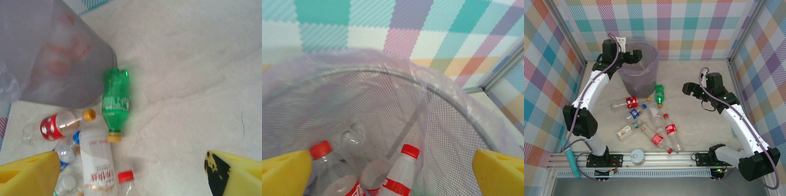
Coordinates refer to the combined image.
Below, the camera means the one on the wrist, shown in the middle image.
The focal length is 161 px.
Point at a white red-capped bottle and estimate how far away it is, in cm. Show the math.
Position in the image: (403, 173)
Edge pixels: (391, 168), (413, 180)
Span in pixels = √((413 − 391)² + (180 − 168)²) = 25 px
Actual span ≈ 3.7 cm
Depth = focal length × actual span ÷ span in pixels = 161 × 3.7 ÷ 25 = 23.8 cm
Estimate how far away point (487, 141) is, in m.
0.174
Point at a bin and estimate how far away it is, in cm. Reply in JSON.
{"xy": [384, 93], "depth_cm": 22.3}
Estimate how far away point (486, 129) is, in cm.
17.7
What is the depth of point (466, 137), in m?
0.198
